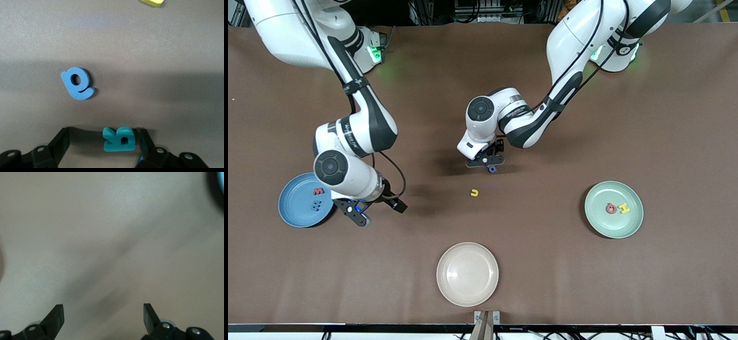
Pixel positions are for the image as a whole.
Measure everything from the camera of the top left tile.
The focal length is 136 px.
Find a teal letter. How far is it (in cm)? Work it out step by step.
Pixel: (120, 139)
Edges: (106, 139), (135, 138)
Apparent span = √((135 - 106)² + (139 - 138)²) = 29 px
Physical span ≈ 3.0 cm
Distance = focal length × physical span / apparent span = 136 × 3.0 / 29 = 14.1 cm
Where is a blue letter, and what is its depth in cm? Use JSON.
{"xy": [77, 82], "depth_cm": 13.5}
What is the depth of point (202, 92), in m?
0.136
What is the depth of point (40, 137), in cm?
14.7
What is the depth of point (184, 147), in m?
0.149
